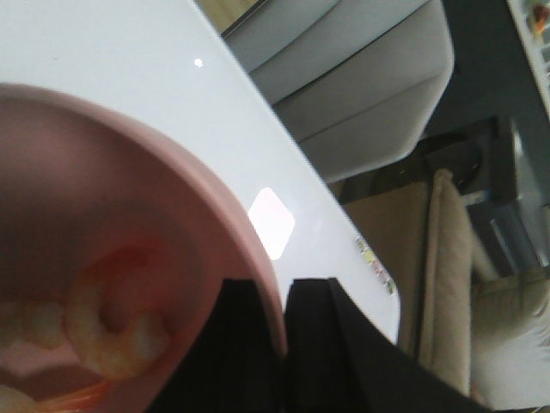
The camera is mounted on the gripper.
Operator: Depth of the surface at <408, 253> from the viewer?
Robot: about 53.5 inches
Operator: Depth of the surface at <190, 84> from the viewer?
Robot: about 19.8 inches
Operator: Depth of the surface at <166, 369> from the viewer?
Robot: about 6.2 inches
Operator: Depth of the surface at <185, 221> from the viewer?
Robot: about 6.0 inches
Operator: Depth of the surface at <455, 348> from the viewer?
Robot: about 43.2 inches
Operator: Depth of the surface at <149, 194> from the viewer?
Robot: about 5.9 inches
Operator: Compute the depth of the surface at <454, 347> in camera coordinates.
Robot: about 43.2 inches
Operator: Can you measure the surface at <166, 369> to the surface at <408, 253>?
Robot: about 51.1 inches
